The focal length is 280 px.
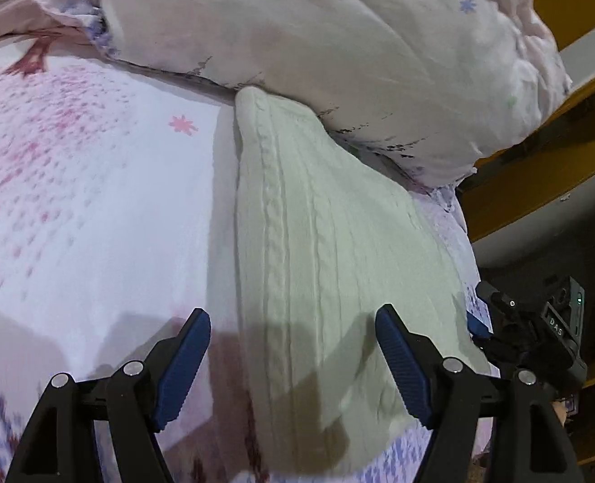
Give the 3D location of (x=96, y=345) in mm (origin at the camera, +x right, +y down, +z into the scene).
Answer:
(-85, 44, 89)

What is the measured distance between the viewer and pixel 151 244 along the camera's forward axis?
0.406ft

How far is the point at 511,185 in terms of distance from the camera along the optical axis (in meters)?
1.232

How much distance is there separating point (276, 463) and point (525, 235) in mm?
2139

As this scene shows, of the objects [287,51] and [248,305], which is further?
[287,51]

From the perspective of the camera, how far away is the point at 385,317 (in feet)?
0.369

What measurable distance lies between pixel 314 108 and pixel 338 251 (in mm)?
146

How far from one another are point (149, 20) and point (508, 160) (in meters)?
1.750

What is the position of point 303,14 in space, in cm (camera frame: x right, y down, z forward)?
(0.5, -14.8, 13.7)

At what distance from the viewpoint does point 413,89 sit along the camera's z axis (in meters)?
0.196

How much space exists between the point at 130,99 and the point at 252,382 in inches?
7.37

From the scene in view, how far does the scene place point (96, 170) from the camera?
116 millimetres

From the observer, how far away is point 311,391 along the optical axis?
0.341 ft

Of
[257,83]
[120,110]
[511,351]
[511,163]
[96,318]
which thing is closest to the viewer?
[96,318]

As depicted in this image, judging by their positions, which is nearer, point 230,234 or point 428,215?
point 230,234

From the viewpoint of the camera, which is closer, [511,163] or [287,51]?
[287,51]

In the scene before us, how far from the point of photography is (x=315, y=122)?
0.213 meters

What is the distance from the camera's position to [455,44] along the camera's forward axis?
157 mm

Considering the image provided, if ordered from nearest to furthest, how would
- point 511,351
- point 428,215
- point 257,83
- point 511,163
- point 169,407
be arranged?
point 169,407 < point 257,83 < point 511,351 < point 428,215 < point 511,163

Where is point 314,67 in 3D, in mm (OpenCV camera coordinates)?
(13, -128, 177)

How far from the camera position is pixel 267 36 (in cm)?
15.0

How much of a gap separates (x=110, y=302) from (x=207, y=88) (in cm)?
17.9
